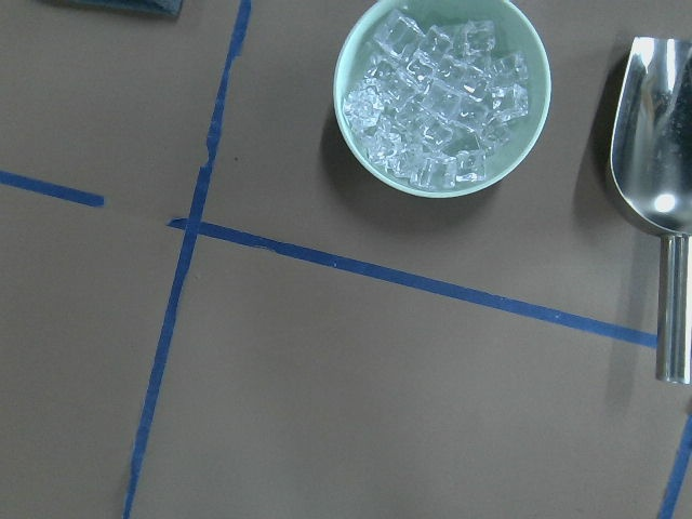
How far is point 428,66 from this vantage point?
33.6cm

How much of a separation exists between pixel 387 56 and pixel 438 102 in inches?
1.81

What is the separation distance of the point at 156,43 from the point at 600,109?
0.335 metres

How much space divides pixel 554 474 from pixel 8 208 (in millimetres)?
469

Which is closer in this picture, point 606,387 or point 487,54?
point 487,54

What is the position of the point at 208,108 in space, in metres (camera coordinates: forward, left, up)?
(0.379, 0.105, 0.113)

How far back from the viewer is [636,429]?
375 mm

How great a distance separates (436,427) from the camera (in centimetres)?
38.2

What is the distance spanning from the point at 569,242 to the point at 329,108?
0.205 metres

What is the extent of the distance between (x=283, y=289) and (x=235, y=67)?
6.75 inches

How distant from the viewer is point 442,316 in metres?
0.378

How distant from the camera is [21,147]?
0.387 metres

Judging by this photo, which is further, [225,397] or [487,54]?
[225,397]

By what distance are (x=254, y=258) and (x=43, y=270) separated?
0.167m

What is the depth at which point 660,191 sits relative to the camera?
0.337 m

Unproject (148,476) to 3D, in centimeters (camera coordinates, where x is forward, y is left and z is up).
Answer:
(39.4, 15.7, -17.2)

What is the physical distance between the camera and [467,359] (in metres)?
0.378

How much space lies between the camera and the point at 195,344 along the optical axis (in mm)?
387

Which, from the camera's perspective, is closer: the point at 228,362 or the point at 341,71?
the point at 341,71

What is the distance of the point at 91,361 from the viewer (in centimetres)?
39.2

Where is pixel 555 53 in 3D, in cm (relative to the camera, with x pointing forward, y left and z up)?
(36.5, -15.2, 14.9)
